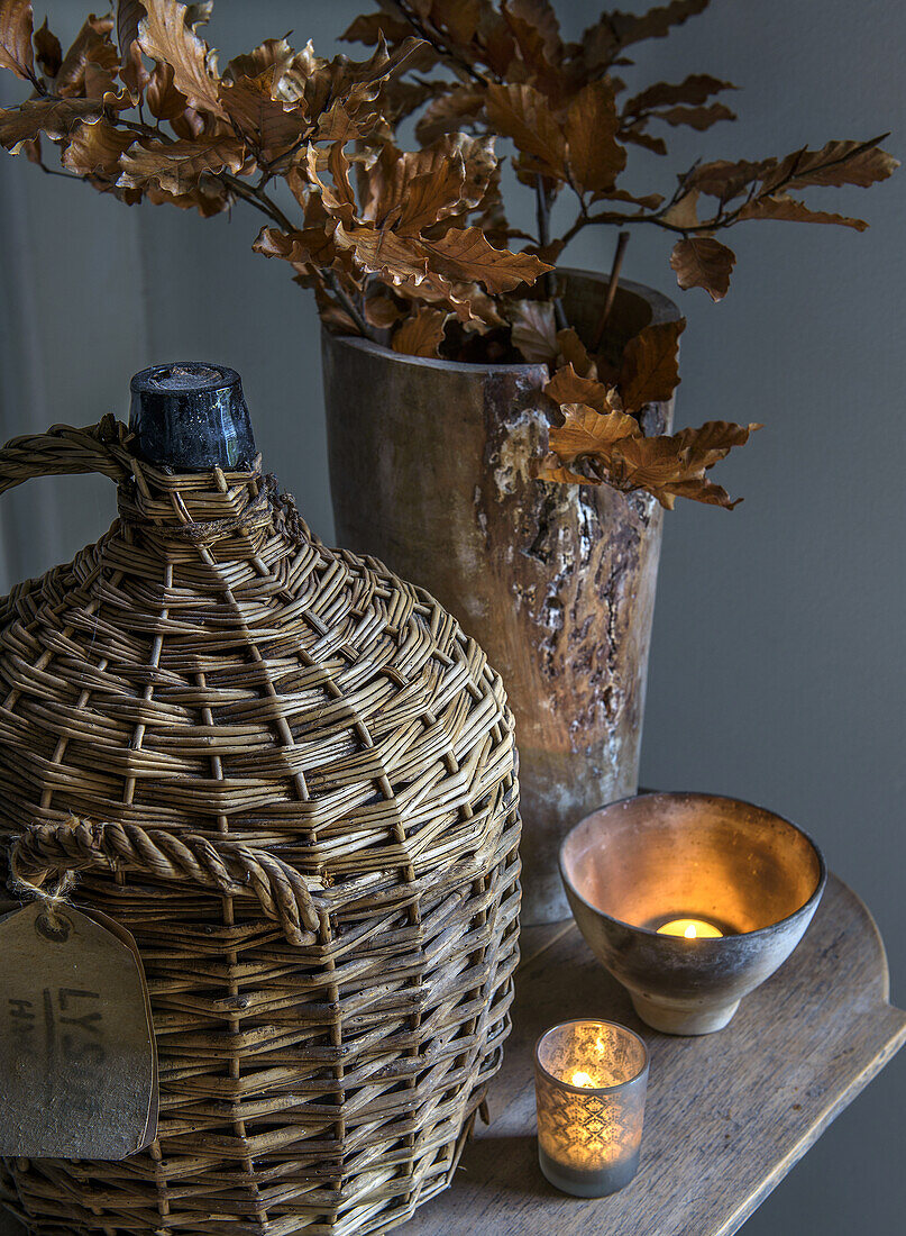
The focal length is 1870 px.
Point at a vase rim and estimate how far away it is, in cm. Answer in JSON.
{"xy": [516, 367], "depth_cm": 101.7}
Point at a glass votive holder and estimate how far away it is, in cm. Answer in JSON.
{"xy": [591, 1105], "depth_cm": 94.9}
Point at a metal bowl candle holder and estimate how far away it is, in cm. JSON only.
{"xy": [689, 900], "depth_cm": 115.5}
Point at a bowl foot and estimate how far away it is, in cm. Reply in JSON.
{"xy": [683, 1016], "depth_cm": 106.0}
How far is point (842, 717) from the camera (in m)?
1.294
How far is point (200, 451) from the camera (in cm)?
90.1
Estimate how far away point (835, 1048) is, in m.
1.058
